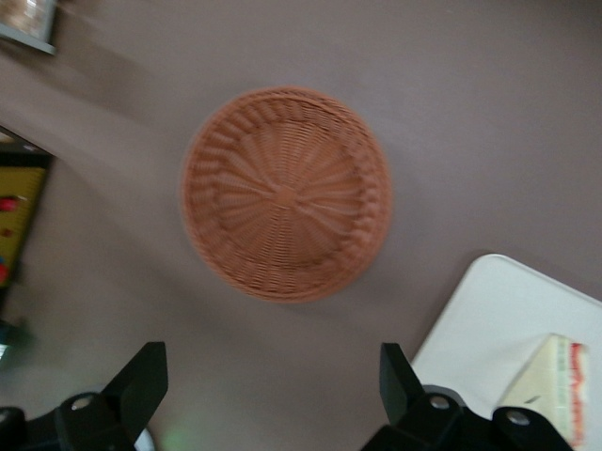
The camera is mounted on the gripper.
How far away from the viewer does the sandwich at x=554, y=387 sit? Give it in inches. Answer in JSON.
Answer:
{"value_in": 19.5}
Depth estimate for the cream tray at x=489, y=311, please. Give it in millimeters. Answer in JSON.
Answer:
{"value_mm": 523}
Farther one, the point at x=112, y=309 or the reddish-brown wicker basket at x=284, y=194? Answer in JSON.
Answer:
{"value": "point at x=112, y=309"}
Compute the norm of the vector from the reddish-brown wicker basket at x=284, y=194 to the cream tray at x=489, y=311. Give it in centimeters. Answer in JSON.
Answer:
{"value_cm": 34.1}
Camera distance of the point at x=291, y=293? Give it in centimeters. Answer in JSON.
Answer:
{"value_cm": 51.7}
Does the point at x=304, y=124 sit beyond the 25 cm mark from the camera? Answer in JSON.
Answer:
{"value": true}
